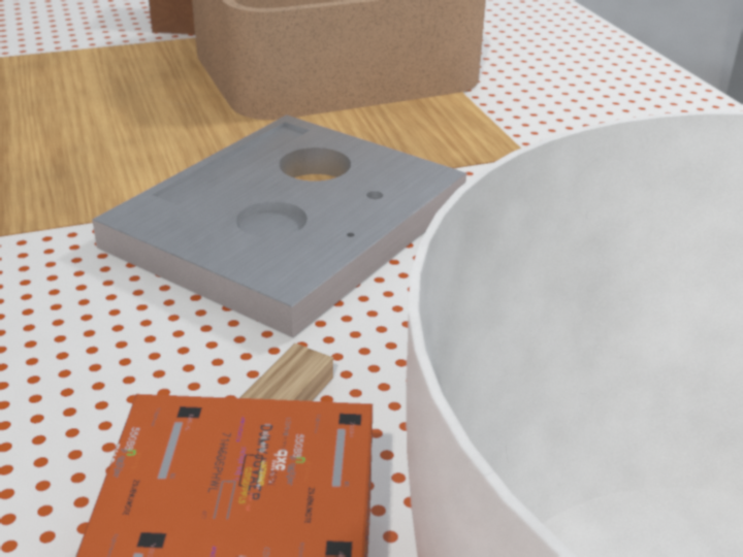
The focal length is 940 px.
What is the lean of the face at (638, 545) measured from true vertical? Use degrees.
90°
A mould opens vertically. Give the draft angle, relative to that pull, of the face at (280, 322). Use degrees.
0°
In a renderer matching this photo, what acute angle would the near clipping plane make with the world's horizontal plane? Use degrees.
56°
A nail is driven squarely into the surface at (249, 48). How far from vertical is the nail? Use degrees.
90°
